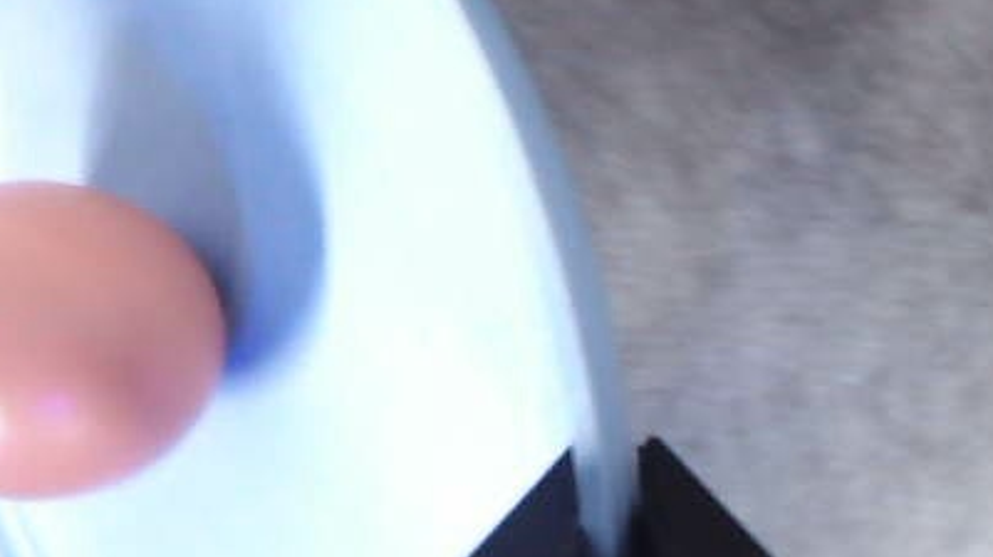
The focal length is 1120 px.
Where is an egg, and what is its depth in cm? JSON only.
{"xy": [33, 325], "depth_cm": 14.5}
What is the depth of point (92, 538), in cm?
19.8
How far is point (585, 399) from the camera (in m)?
0.095
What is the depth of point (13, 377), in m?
0.144
